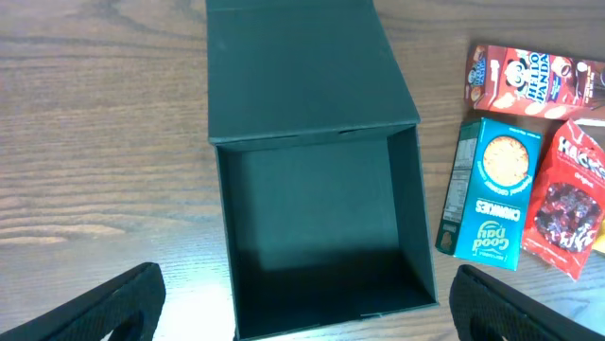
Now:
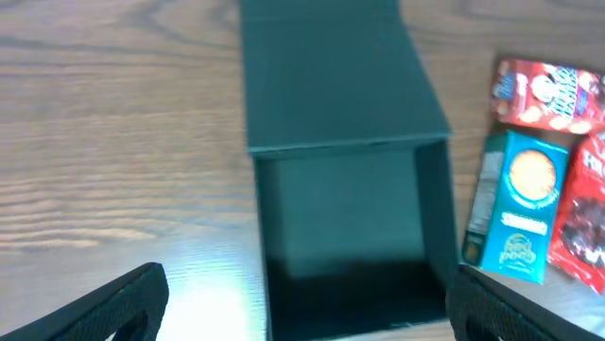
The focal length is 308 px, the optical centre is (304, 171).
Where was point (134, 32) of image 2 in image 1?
[97, 23]
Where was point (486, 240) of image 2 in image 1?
[459, 227]
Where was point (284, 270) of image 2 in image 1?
[256, 262]
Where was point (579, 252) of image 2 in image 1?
[554, 238]
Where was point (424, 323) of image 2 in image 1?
[394, 312]
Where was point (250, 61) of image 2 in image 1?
[215, 50]
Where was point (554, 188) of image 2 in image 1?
[527, 174]
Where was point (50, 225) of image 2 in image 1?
[15, 223]
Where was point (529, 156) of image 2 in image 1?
[502, 143]
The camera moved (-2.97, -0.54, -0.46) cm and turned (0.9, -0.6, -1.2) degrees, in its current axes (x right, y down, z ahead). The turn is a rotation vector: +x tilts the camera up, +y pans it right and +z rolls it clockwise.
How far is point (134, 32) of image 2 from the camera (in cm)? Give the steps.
In image 1: (97, 23)
Lens distortion: small
With the camera's turn undone = (97, 23) rotated by (-0.9, 0.6, 1.2) degrees = (106, 26)
Shift in x = 106 - 134 = -28 px
Pixels from centre = 106 - 304 = -198 px
Depth = (focal length * move right - pixels from centre * move ahead) / shift = (308 * (-2.97) - (-198) * (-0.46)) / (-28) = (-914.76 - 91.08) / (-28) = -1005.84 / (-28) = 35.9 cm
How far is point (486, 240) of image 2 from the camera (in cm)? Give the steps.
In image 1: (459, 227)
Lens distortion: small
With the camera's turn undone = (459, 227) rotated by (-0.9, 0.6, 1.2) degrees = (462, 236)
Shift in x = 462 - 486 = -24 px
Pixels from centre = 462 - 304 = 158 px
Depth = (focal length * move right - pixels from centre * move ahead) / shift = (308 * (-2.97) - 158 * (-0.46)) / (-24) = (-914.76 - (-72.68)) / (-24) = -842.08 / (-24) = 35.1 cm
